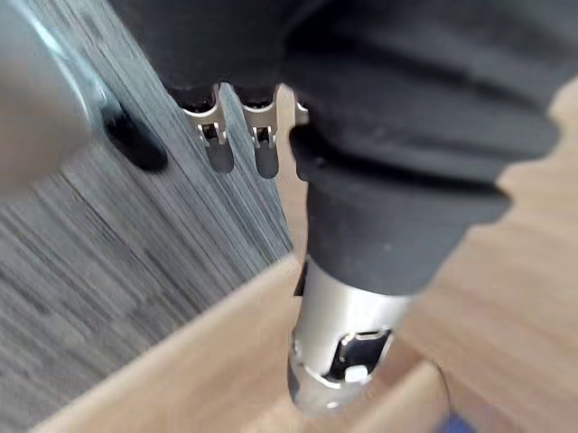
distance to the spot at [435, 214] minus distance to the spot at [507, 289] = -14.6 cm
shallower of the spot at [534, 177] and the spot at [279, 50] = the spot at [279, 50]
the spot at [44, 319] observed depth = 52.7 cm
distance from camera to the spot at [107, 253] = 54.7 cm
